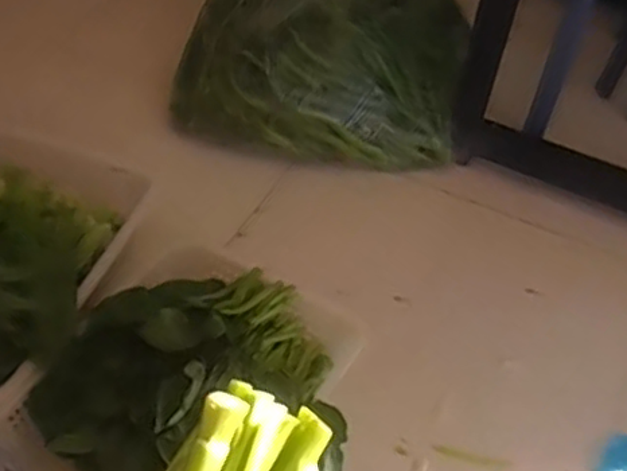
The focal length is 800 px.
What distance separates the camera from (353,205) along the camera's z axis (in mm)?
1264

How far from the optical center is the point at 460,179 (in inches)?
52.20

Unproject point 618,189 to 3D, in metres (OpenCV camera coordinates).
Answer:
(0.512, -0.078, 1.355)

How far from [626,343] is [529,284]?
0.157 m

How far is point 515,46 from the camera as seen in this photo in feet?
4.128

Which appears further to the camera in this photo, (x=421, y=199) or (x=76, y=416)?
(x=421, y=199)

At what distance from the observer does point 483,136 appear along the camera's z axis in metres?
1.348

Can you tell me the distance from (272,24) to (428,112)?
0.297m

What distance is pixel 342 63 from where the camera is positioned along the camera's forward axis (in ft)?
4.053

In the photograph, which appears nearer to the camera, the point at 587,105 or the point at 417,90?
the point at 417,90

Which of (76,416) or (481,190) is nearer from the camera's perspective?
(76,416)

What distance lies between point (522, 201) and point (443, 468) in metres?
0.511

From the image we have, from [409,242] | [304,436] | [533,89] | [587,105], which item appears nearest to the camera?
[304,436]

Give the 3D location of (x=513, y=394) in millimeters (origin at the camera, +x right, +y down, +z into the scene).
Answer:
(259, 207, 1048)

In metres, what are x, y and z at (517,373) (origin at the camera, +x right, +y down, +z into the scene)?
(0.270, 0.182, 1.070)

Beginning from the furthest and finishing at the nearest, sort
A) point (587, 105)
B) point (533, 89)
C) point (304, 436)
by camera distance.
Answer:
point (587, 105)
point (533, 89)
point (304, 436)

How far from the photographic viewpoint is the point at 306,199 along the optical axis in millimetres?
1276

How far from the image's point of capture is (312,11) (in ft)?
3.956

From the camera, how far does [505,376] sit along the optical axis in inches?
41.98

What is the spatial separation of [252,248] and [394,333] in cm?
25.0

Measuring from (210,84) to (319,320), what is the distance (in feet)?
1.497

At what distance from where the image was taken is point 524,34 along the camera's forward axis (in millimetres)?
1252

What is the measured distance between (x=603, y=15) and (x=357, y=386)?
991mm
